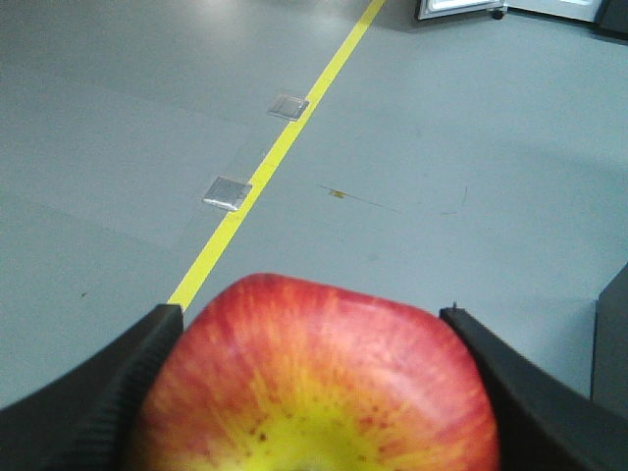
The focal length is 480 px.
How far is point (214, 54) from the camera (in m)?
1.997
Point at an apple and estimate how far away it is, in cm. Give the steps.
Position in the image: (295, 375)
Edge pixels: (160, 372), (478, 372)
Apparent size = 478 - 160 = 318 px
True size ≈ 6.3 cm
Depth = focal length * true size / apparent size = 480 * 6.3 / 318 = 9.5 cm
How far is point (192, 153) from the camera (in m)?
1.624
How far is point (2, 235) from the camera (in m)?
1.416
